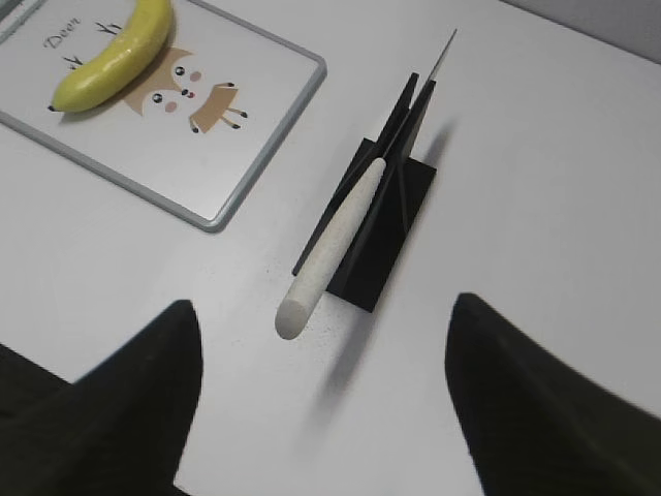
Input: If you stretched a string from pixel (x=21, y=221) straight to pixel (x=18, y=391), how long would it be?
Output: I get 14.8cm.
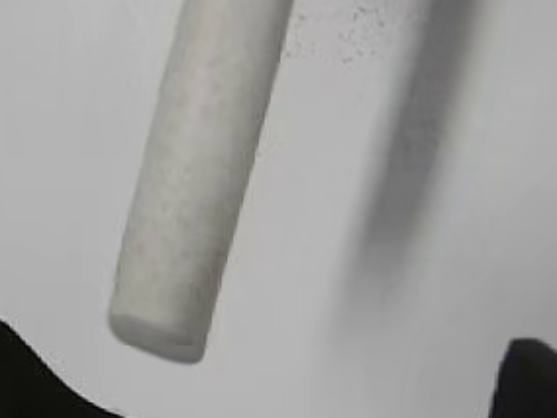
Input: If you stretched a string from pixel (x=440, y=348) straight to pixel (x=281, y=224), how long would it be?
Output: I get 6.7cm.
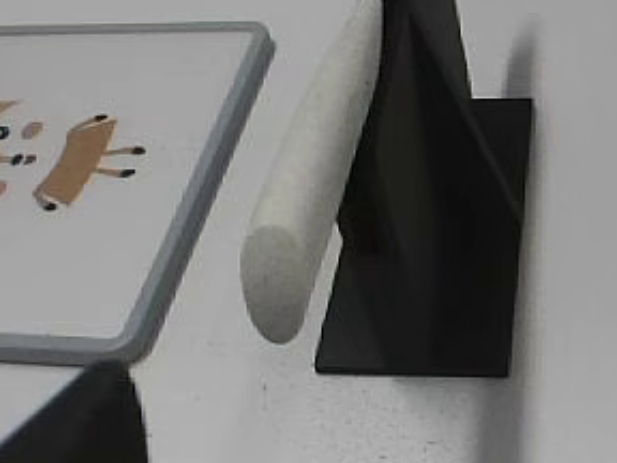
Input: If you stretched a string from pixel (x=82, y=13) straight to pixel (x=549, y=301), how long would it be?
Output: I get 35.8cm.
